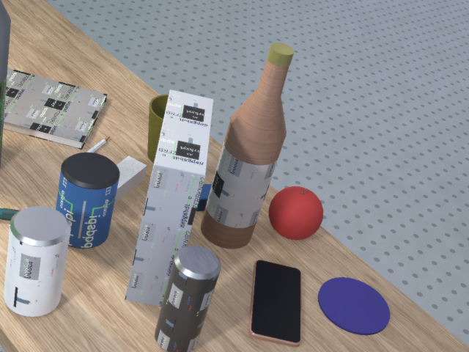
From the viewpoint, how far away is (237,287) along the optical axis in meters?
1.003

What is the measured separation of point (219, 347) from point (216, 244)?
18.4cm

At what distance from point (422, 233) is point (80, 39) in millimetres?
1573

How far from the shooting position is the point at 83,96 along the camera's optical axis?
1255 mm

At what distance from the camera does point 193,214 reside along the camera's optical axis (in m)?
0.853

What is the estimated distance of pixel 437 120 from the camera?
3304mm

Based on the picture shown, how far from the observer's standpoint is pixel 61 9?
10.768ft

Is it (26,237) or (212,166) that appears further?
(212,166)

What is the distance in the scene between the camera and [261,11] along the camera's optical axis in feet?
12.421

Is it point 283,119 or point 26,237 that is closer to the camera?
point 26,237

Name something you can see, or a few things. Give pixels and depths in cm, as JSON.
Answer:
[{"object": "coaster", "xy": [353, 306], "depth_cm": 102.3}, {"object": "can", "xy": [187, 298], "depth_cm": 83.0}]

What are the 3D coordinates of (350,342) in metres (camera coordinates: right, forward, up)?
(0.151, 0.974, -0.215)

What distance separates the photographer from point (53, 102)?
122.0cm

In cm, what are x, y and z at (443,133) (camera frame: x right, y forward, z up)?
(89.8, 322.0, 18.1)

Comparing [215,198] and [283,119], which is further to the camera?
[215,198]

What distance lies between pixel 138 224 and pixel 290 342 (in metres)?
0.276

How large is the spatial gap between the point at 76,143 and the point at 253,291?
374 millimetres

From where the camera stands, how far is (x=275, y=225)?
1.086 m
